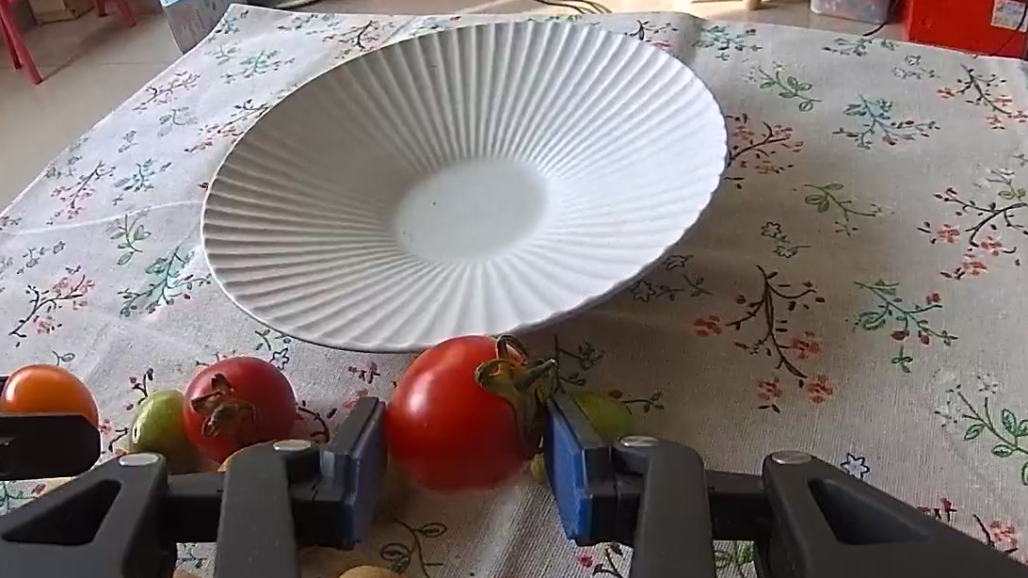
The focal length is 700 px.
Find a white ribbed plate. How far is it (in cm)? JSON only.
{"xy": [481, 178], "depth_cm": 24.1}
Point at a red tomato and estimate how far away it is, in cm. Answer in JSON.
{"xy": [241, 403], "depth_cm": 16.2}
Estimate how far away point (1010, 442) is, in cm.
12.9
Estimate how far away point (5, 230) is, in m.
0.299
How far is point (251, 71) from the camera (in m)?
0.359
